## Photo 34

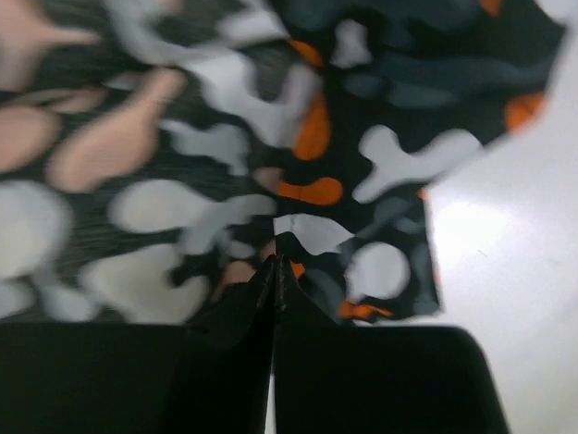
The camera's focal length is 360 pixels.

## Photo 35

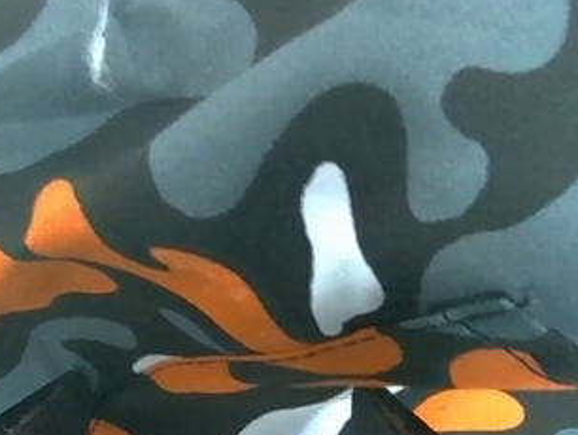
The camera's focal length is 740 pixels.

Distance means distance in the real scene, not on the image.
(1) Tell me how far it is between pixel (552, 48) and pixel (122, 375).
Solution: around 9 cm
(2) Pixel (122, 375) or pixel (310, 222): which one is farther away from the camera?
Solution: pixel (122, 375)
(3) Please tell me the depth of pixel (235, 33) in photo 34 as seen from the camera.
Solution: around 15 cm
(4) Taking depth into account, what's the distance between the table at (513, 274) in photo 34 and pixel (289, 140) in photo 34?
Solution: around 17 cm
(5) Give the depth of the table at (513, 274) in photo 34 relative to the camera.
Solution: around 23 cm
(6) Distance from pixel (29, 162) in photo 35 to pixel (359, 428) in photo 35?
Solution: around 7 cm
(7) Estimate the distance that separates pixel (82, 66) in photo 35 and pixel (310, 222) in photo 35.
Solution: around 4 cm
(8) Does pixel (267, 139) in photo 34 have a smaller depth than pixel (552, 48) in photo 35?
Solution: no
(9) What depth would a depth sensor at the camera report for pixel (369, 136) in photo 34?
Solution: around 17 cm
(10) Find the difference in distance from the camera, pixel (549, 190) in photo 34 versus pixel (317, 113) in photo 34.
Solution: around 6 cm
